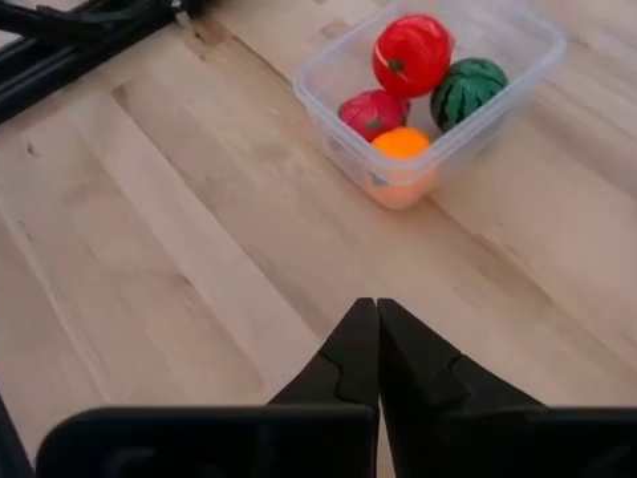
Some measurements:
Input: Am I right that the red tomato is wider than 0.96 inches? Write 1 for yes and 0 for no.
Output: 1
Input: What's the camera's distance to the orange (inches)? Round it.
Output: It's 12 inches away.
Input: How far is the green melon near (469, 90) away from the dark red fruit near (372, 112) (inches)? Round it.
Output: Somewhere around 3 inches.
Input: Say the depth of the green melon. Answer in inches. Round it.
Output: Around 12 inches.
